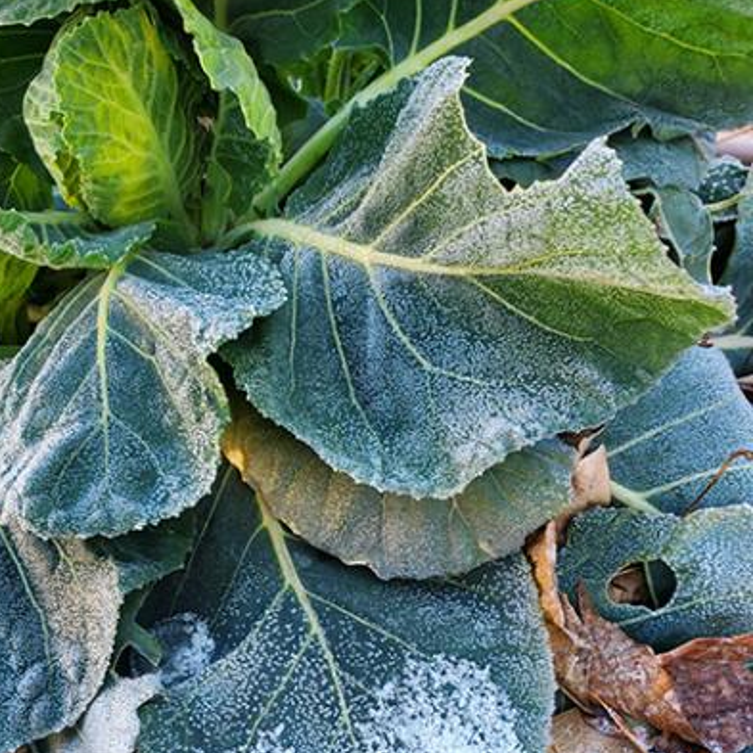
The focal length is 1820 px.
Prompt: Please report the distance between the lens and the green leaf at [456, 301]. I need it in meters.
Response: ~0.562 m.

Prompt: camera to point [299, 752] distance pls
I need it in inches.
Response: ~22.0 in.

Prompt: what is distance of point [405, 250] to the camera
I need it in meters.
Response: ~0.572 m.

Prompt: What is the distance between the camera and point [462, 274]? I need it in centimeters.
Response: ~55.9 cm.

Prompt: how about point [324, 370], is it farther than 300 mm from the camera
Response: Yes.

